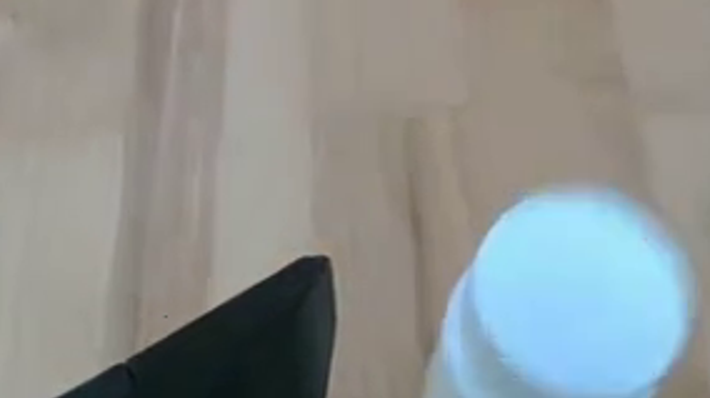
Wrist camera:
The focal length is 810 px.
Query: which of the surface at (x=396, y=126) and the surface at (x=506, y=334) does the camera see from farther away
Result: The surface at (x=396, y=126)
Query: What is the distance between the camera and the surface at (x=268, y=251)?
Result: About 0.199 meters
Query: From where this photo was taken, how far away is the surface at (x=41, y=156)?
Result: About 0.212 meters
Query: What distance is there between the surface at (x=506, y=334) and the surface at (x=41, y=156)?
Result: About 0.140 meters
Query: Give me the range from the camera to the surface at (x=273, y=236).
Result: About 0.201 meters
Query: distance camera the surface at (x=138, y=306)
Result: About 0.194 meters
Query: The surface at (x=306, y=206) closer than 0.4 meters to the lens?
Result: Yep
